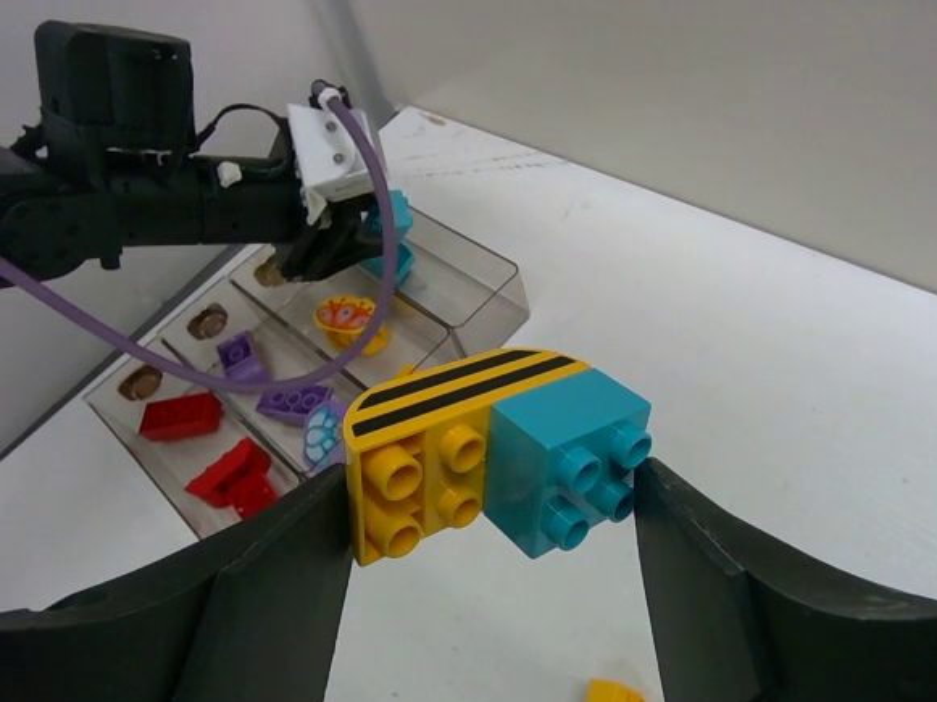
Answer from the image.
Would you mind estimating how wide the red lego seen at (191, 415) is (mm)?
36 millimetres
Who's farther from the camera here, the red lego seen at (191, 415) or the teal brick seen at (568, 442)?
the red lego
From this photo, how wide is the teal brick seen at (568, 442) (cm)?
3.1 centimetres
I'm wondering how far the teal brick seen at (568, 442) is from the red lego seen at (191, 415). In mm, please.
519 millimetres
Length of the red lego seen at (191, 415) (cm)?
6.8 centimetres
